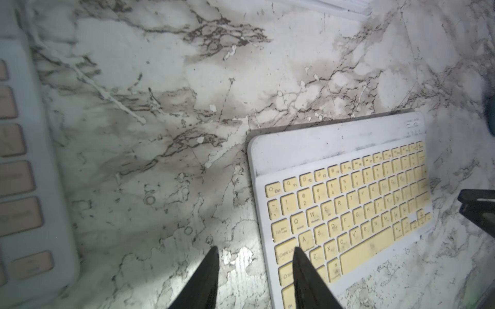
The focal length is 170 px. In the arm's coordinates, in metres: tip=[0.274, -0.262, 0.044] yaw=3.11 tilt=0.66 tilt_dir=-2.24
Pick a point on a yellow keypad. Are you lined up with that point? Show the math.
Yellow keypad: at (291, 185)
Where the gripper would land if it went straight down: (233, 233)
Offset right in the image ≈ 0.049 m
Offset up in the image ≈ 0.031 m
Image right, in the arm's axes = (cos(yaw), sin(yaw)) = (cos(3.11), sin(3.11)) = (-1.000, 0.032)
Image up, in the arm's axes = (-sin(yaw), cos(yaw)) = (-0.032, -1.000)
Move = offset right × image right + offset up × image up = 0.049 × (-1.000, 0.032) + 0.031 × (-0.032, -1.000) = (-0.050, -0.029) m
New position = tip + move = (0.274, -0.262) + (-0.050, -0.029) = (0.224, -0.291) m
Distance to move = √((-0.050)² + (-0.029)²) = 0.058 m
Lined up (within 0.02 m)? 0.058 ≥ 0.02, so no
